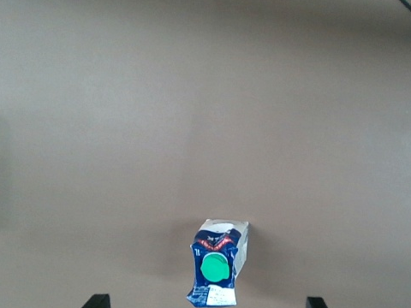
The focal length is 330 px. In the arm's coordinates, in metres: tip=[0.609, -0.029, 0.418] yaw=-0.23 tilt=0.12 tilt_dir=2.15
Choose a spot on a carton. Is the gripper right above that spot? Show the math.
Carton: at (217, 273)
Spot straight below the gripper: (245, 210)
Offset right in the picture ≈ -0.027 m
Offset up in the picture ≈ -0.053 m
Picture right, in the arm's axes = (cos(yaw), sin(yaw)) = (cos(-0.23), sin(-0.23)) = (0.974, -0.228)
Picture up, in the arm's axes = (-sin(yaw), cos(yaw)) = (0.228, 0.974)
Move = offset right × picture right + offset up × picture up = -0.027 × (0.974, -0.228) + (-0.053) × (0.228, 0.974) = (-0.038, -0.045) m
Target = tip + move = (0.609, -0.029) + (-0.038, -0.045) = (0.571, -0.074) m
Distance to move = √((-0.038)² + (-0.045)²) = 0.059 m
Lined up (within 0.02 m)? 0.059 ≥ 0.02, so no
